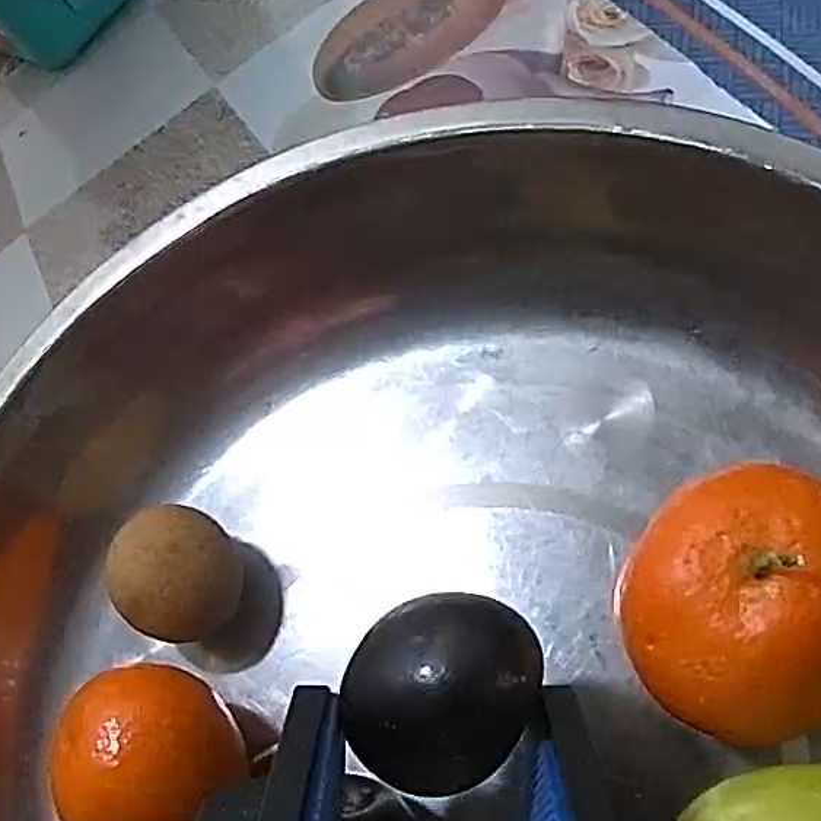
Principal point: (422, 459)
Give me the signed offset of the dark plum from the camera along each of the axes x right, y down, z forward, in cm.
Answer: 0.2, 2.8, 10.8
